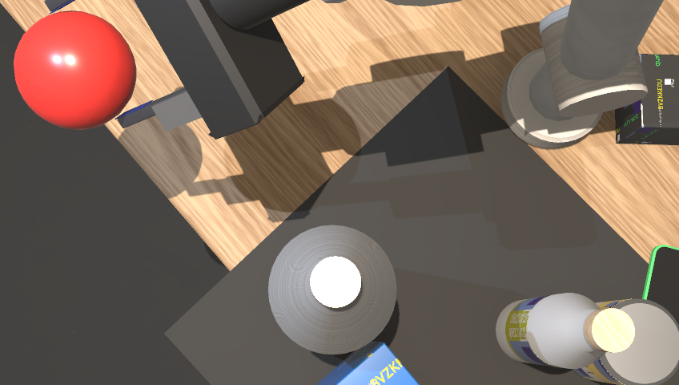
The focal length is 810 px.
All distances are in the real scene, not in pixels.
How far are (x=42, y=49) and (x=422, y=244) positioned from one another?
430mm

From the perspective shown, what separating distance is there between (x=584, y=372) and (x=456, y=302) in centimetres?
13.3

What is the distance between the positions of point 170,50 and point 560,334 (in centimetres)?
36.4

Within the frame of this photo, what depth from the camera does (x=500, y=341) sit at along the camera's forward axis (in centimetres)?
77.2

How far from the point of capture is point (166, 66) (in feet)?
2.688

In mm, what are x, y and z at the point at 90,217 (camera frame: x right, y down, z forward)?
(-531, 54, 1734)

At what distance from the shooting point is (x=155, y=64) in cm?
81.9

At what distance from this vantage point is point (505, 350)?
0.767 meters

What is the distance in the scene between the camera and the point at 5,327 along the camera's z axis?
168.9cm

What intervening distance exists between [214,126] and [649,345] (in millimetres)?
430

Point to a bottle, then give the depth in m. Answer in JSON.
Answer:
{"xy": [332, 289], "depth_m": 0.476}

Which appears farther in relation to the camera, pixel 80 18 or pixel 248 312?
pixel 248 312

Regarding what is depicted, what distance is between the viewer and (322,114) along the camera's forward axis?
0.816 metres

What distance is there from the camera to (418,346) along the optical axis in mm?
779

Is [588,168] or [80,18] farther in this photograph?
[588,168]

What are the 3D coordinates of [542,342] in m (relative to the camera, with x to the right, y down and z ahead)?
(0.160, 0.118, 0.639)

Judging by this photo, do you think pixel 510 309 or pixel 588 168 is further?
pixel 588 168

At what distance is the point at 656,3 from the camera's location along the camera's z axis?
1.640ft
